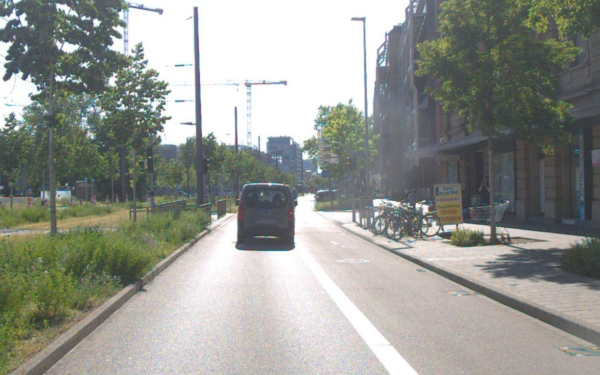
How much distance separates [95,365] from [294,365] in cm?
179

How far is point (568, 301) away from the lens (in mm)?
10536

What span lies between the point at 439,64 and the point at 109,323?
14.3m

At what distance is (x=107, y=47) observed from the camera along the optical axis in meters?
13.1

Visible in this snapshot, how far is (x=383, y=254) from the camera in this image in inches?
791

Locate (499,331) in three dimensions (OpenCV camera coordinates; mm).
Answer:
(2277, 1577, 9203)

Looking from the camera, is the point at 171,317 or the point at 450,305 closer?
the point at 171,317

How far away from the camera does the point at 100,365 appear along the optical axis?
689cm

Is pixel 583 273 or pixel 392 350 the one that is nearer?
pixel 392 350

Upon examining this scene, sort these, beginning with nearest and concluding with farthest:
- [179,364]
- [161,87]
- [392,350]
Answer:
[179,364], [392,350], [161,87]

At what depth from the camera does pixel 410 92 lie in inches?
3079

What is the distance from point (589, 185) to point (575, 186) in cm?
199

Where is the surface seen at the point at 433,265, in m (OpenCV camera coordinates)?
(2.80, 1.56, 16.77)

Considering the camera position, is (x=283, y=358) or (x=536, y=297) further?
(x=536, y=297)

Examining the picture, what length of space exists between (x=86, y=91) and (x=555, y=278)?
8383 mm

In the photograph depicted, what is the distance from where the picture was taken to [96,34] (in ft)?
44.4

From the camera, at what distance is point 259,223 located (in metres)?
23.7

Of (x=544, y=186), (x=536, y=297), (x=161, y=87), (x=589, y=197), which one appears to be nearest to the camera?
(x=536, y=297)

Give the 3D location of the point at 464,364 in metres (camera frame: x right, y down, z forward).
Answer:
(1.52, 1.56, 7.41)

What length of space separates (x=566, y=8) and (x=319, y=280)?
6392 mm

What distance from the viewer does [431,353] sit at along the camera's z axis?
7.88 metres

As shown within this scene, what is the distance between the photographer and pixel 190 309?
10448 millimetres

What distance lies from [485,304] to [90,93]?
738 cm
